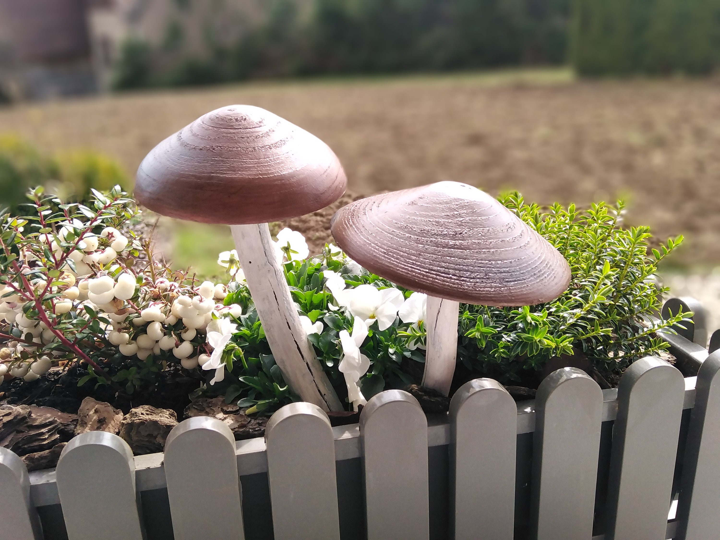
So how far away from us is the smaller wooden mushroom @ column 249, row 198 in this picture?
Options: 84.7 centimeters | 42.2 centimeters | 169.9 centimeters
42.2 centimeters
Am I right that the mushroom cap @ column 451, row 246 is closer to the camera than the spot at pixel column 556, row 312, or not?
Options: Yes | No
Yes
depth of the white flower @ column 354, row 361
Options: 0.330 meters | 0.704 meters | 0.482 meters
0.482 meters
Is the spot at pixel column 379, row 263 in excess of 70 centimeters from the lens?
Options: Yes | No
No
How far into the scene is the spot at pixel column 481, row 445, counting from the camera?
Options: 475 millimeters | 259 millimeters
475 millimeters
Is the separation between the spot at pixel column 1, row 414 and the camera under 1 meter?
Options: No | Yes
Yes
